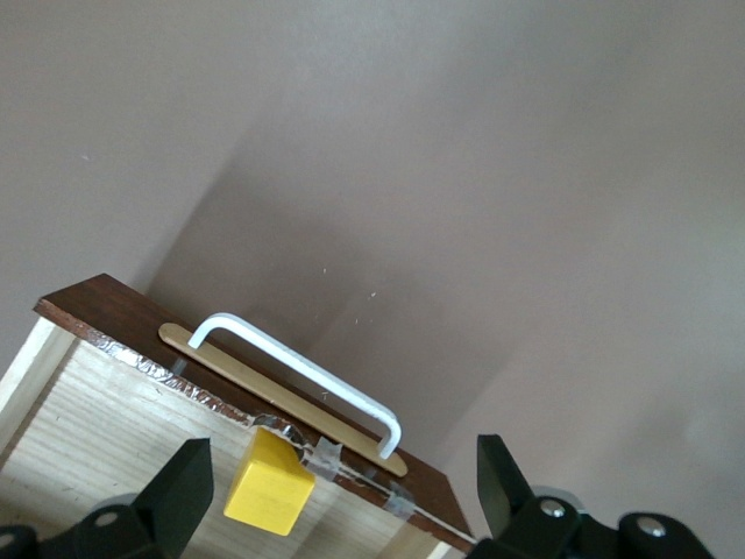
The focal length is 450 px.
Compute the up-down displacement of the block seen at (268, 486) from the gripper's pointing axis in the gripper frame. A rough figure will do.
down: 96 mm
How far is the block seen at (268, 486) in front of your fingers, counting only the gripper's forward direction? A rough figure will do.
133 mm
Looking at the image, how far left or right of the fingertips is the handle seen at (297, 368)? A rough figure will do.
left: 42 mm
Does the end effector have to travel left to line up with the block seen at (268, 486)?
yes
